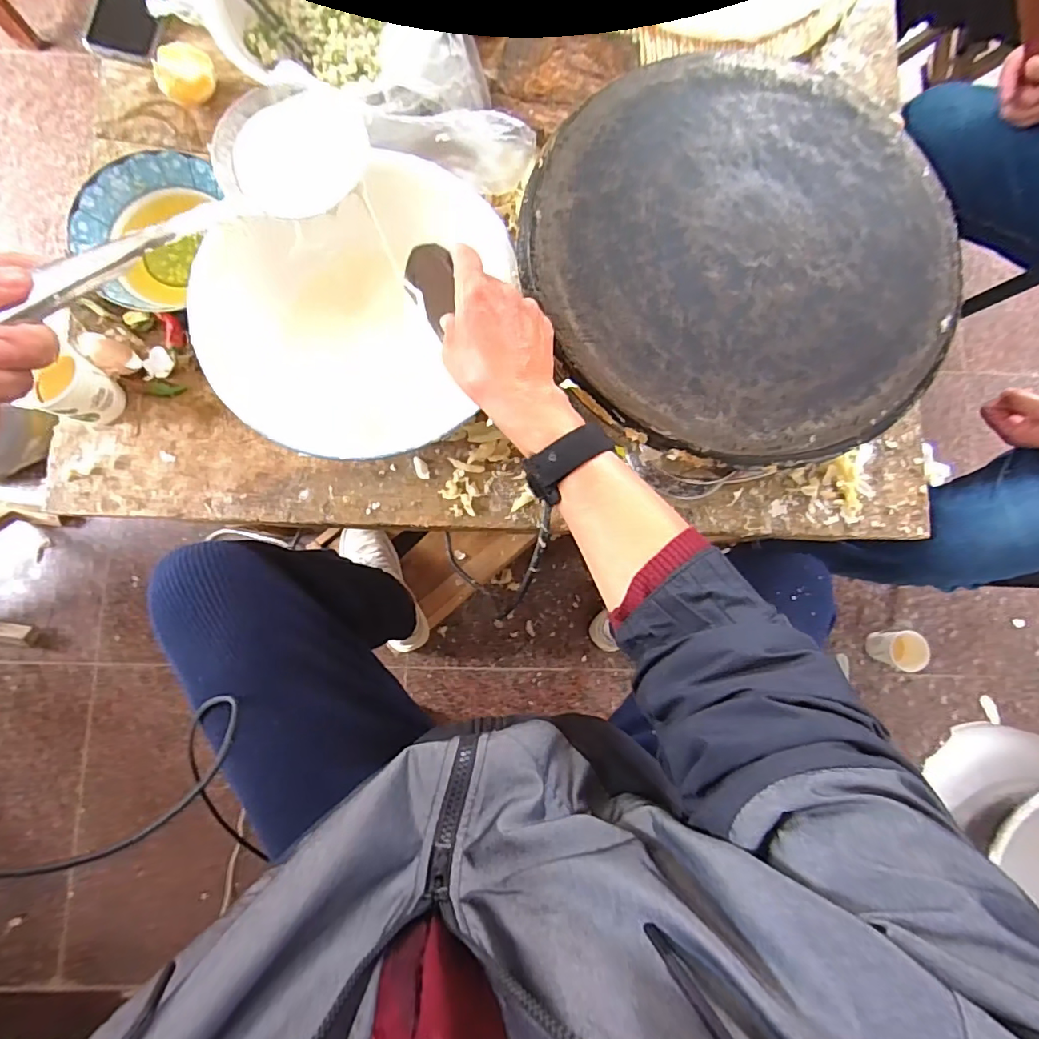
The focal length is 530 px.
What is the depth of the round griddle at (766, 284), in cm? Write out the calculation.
Edges: (517, 257), (962, 257)
True size ≈ 37.5 cm
Size in the image = 962 − 517 = 445 px
Depth = focal length × true size ÷ size in the image = 530 × 37.5 ÷ 445 = 44.7 cm
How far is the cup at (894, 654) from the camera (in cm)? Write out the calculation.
Edges: (864, 643), (931, 656)
True size ≈ 12.9 cm
Size in the image = √((931 − 864)² + (656 − 643)²) = 68 px
Depth = focal length × true size ÷ size in the image = 530 × 12.9 ÷ 68 = 100.5 cm
